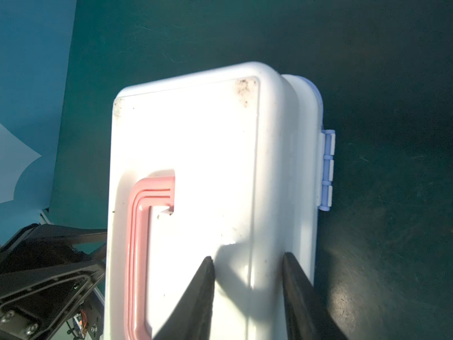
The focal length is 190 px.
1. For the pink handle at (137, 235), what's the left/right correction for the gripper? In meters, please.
0.070 to the left
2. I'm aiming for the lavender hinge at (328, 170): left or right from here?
right
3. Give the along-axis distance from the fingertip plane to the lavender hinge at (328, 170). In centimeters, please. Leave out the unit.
4.1
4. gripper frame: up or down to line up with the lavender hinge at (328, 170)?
up
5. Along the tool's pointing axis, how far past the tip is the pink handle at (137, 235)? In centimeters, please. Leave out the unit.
3.3
